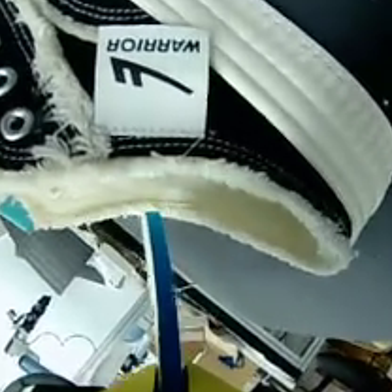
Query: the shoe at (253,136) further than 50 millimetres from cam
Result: Yep
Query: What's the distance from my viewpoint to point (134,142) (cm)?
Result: Around 11.8 centimetres.
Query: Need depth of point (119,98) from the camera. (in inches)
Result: Roughly 4.5 inches from the viewpoint.
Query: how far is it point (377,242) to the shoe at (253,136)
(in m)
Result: The distance is about 0.122 metres.
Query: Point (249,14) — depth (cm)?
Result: 12.1 centimetres, roughly.
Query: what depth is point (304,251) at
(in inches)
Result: 6.1 inches or so.
